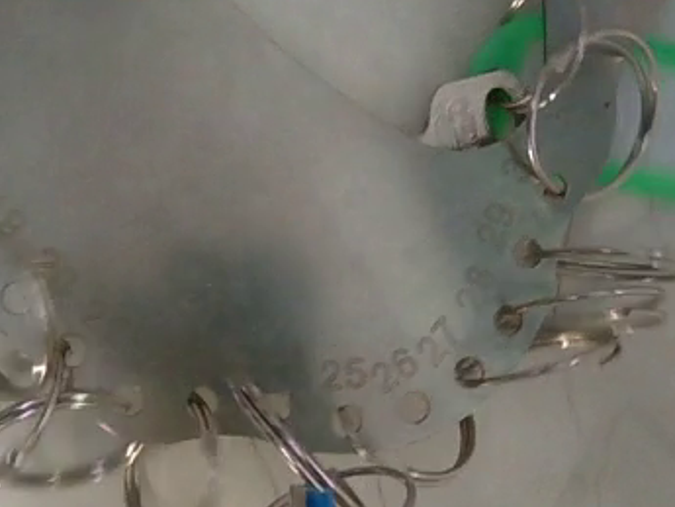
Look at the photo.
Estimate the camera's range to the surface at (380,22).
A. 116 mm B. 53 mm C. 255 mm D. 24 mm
A.
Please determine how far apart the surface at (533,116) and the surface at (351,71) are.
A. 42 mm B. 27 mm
B.
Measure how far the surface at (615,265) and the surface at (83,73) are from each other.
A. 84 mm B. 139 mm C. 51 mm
A.
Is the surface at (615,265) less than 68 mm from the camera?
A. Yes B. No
B.
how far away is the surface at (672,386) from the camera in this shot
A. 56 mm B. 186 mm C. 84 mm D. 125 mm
D.
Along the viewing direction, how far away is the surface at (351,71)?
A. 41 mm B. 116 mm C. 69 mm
B.
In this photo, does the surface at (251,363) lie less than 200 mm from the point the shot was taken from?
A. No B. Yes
B.
